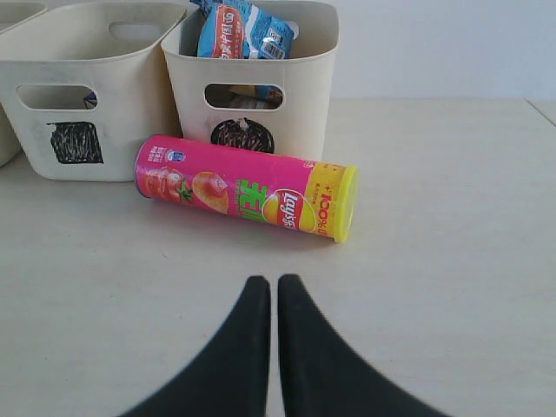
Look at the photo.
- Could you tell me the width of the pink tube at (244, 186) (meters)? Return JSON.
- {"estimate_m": 0.061}
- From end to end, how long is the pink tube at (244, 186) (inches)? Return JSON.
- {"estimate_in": 8.4}
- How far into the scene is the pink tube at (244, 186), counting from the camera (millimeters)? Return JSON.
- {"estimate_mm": 385}
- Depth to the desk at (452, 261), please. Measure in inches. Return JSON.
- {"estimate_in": 14.9}
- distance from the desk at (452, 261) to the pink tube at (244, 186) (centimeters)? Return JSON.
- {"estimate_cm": 19.5}
